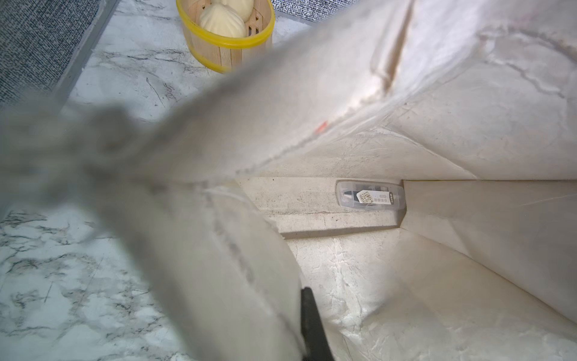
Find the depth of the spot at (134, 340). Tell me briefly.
Close to 23.3 cm.
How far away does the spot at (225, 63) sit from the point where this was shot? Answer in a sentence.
It's 35.2 cm away.
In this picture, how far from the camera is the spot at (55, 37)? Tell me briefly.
Approximately 33.1 cm.
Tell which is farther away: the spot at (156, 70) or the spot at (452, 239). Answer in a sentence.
The farther one is the spot at (156, 70).
